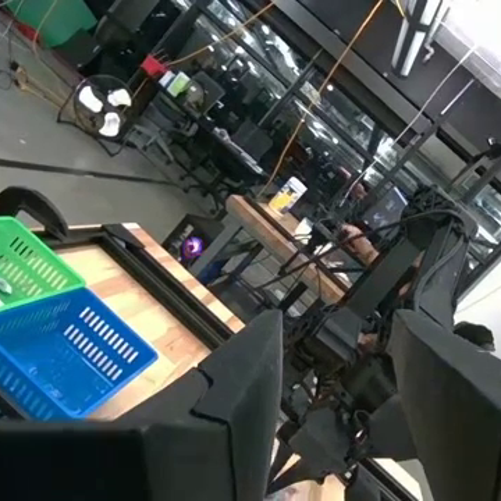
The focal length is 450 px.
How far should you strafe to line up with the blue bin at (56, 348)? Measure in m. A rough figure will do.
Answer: left: 0.26
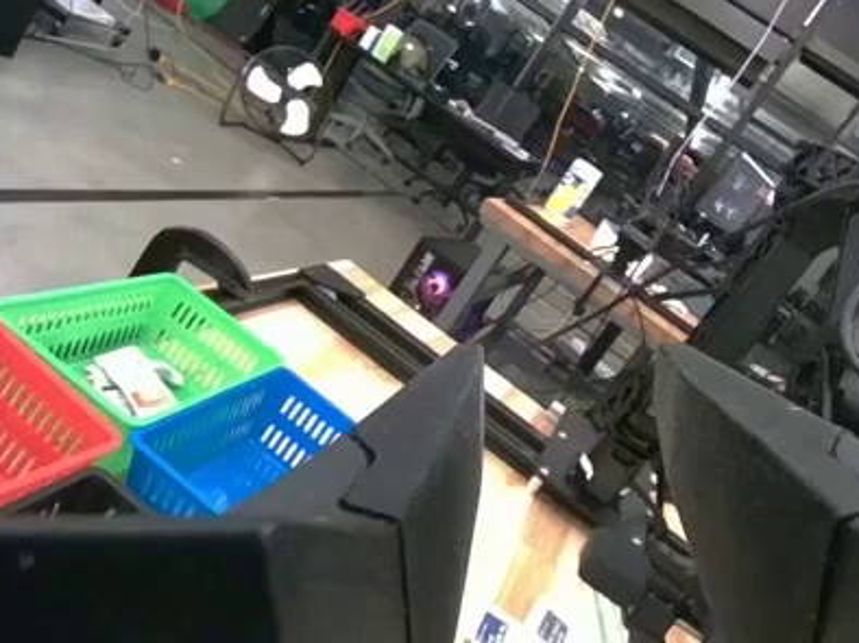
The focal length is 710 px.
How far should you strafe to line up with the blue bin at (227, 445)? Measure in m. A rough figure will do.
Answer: left: 0.20
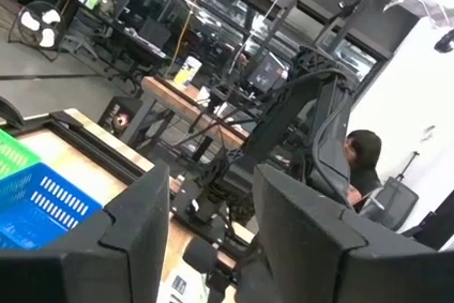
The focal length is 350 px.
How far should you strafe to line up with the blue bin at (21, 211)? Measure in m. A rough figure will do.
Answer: left: 0.22
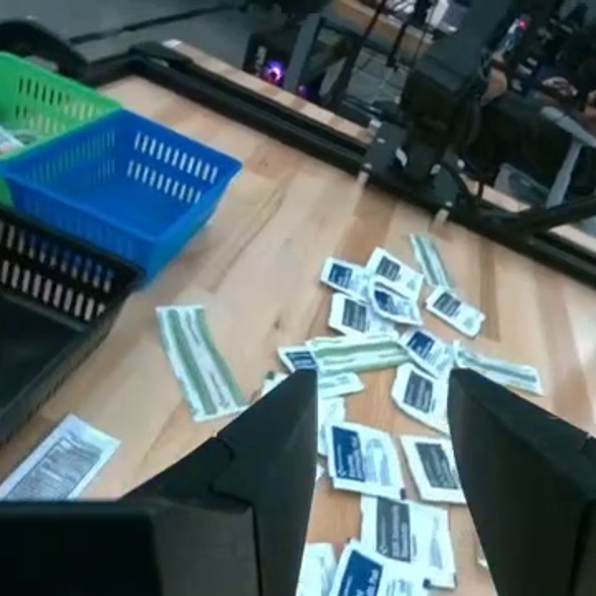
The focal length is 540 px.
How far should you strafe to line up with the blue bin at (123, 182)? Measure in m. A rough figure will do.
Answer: left: 0.20
